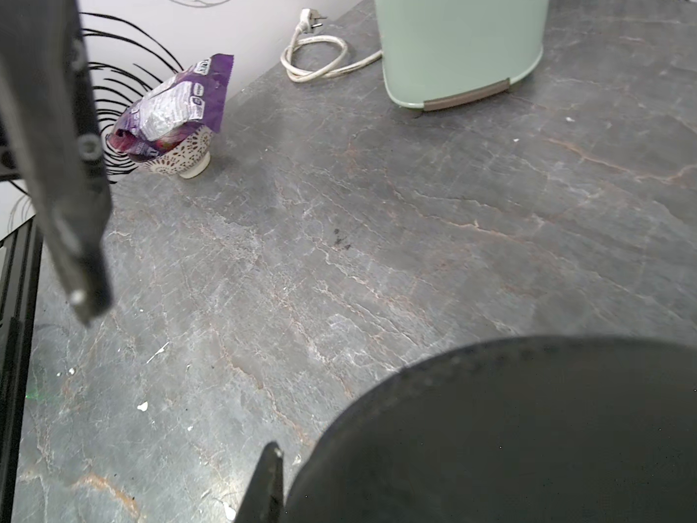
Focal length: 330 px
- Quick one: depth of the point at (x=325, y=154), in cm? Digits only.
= 40.8
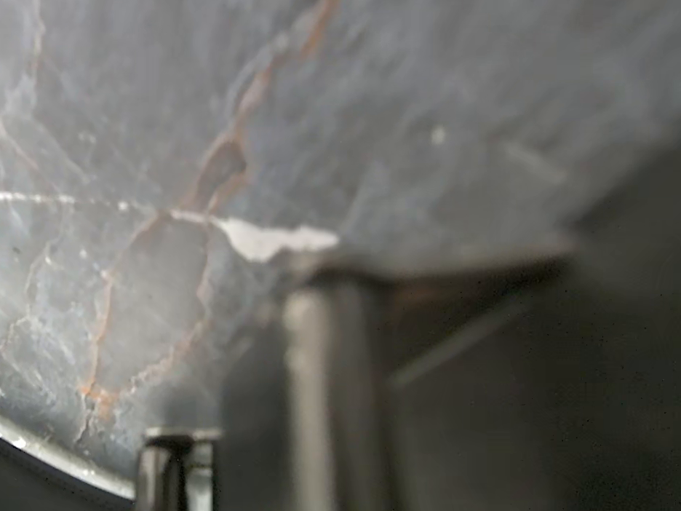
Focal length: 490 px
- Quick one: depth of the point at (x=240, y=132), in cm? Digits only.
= 6.0
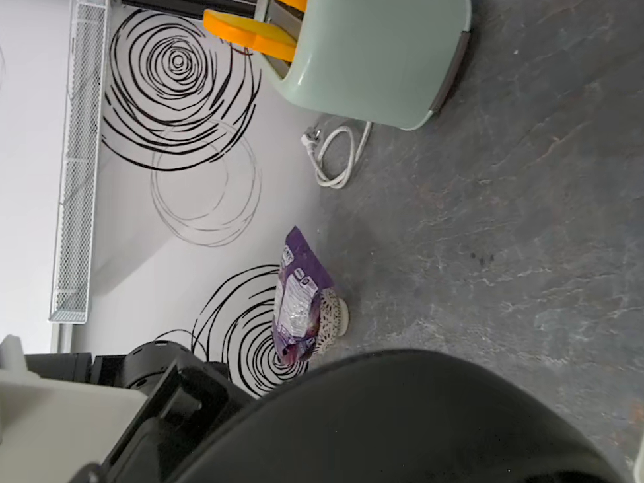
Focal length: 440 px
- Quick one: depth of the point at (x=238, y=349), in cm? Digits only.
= 78.7
